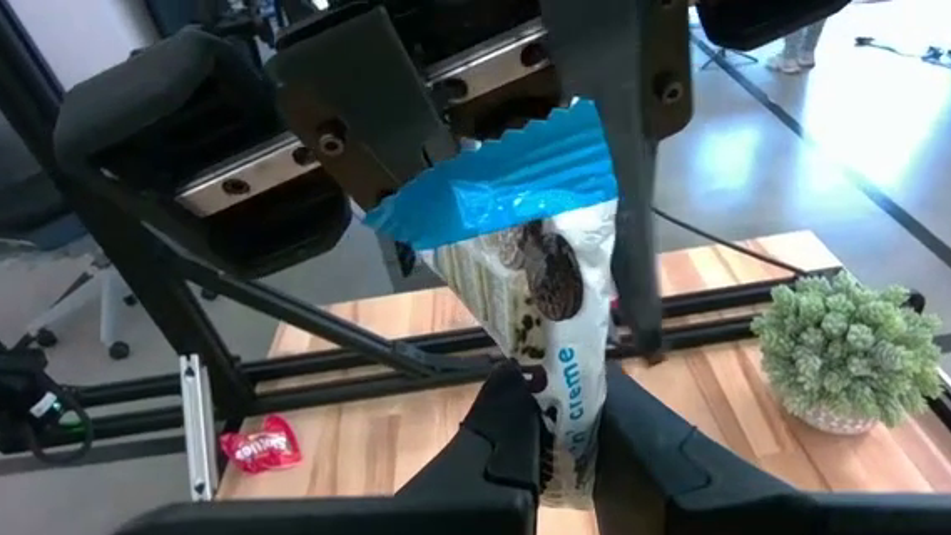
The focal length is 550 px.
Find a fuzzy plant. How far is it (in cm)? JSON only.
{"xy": [849, 350], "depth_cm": 45.0}
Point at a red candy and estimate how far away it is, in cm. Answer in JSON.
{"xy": [263, 450], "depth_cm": 57.0}
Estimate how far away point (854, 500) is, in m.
0.04
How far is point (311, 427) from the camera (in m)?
0.61
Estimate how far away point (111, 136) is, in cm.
11.2
